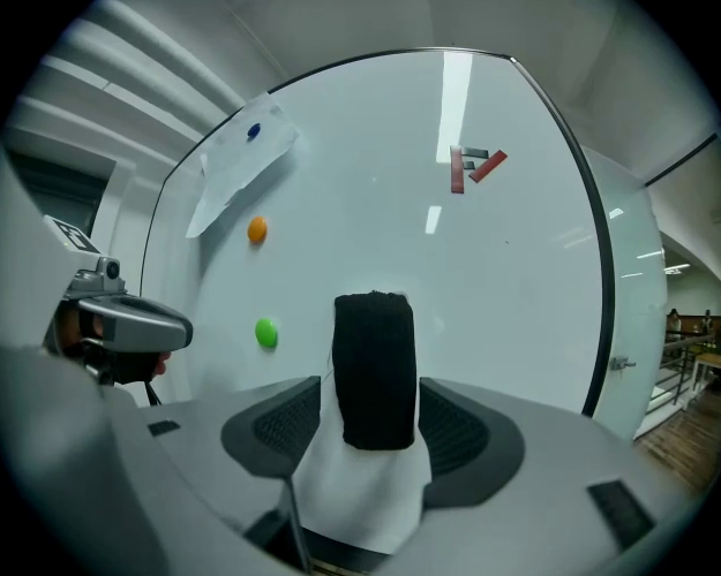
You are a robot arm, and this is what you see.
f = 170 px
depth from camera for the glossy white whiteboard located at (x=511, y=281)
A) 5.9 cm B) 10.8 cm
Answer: B) 10.8 cm
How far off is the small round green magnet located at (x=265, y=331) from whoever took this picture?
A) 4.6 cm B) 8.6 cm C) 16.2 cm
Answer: C) 16.2 cm
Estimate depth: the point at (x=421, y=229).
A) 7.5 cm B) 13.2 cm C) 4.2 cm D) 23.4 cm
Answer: B) 13.2 cm
